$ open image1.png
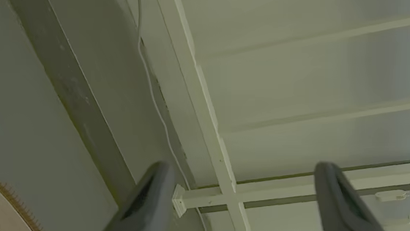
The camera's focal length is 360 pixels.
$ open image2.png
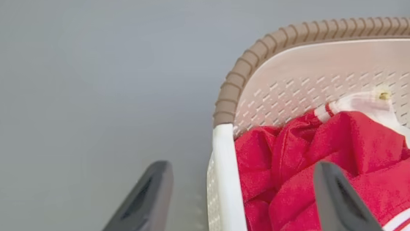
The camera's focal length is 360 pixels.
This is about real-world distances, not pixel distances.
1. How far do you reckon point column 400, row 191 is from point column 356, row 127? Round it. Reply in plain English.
That's roughly 5 cm.
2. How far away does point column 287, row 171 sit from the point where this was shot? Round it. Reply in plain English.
It's 26 cm away.
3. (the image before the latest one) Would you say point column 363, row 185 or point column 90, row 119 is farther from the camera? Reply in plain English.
Farther: point column 363, row 185
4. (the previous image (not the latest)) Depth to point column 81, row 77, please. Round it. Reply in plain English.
Roughly 69 cm from the viewpoint.
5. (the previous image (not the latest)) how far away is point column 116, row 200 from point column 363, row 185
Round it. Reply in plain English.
Best guess: 60 cm.
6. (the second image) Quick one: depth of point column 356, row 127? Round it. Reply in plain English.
Depth: 24 cm.
